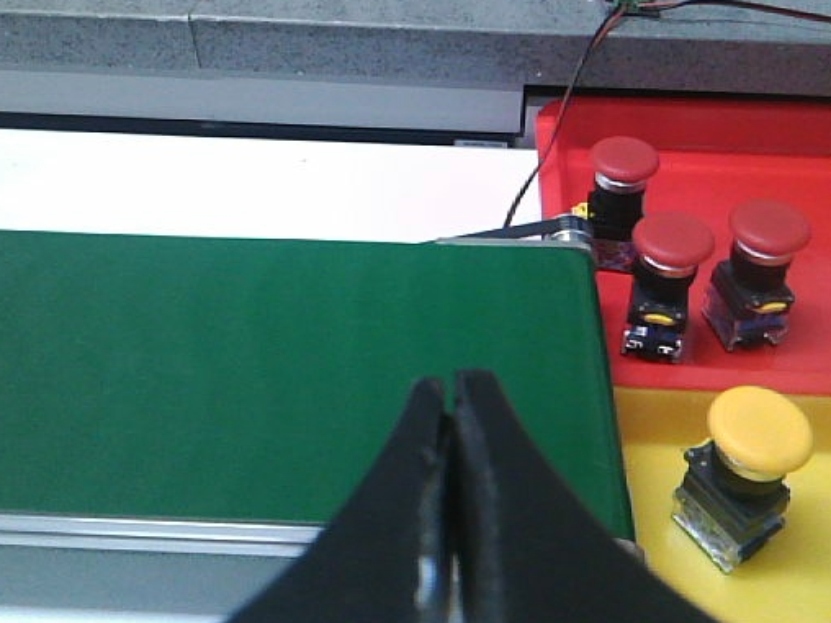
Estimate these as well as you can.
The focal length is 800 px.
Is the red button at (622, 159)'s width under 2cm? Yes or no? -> no
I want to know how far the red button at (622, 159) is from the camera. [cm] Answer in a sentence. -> Measured from the camera, the red button at (622, 159) is 43.5cm away.
